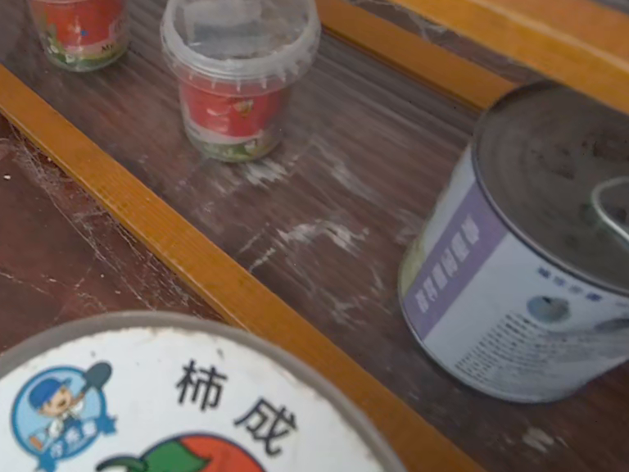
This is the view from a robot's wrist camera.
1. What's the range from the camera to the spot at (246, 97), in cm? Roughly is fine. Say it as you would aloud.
twenty-four centimetres
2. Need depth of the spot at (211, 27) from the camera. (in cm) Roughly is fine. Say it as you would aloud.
twenty-four centimetres
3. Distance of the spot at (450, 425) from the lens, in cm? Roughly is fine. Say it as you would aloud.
twenty-five centimetres
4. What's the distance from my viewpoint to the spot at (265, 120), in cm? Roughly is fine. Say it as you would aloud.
twenty-six centimetres
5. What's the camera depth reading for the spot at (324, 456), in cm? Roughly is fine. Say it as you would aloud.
nine centimetres
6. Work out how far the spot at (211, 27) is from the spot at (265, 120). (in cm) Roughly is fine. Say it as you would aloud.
five centimetres
